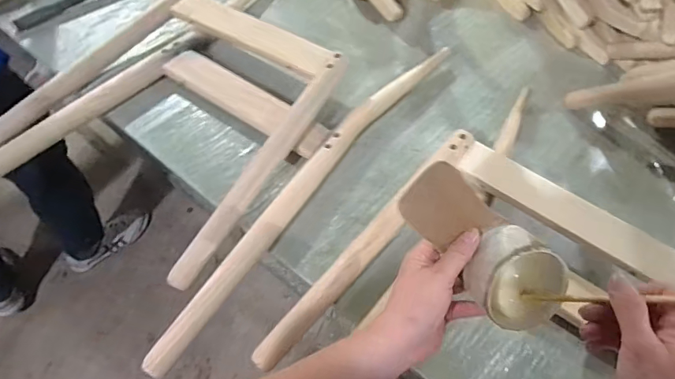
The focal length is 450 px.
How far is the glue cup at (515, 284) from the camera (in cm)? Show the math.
Opposite edges: (479, 244), (559, 308)
Physical size: about 9.3 cm
Apparent size = sqrt((559 - 479)^2 + (308 - 244)^2) = 102 px
Distance = focal length * physical size / apparent size = 450 * 9.3 / 102 = 41.0 cm
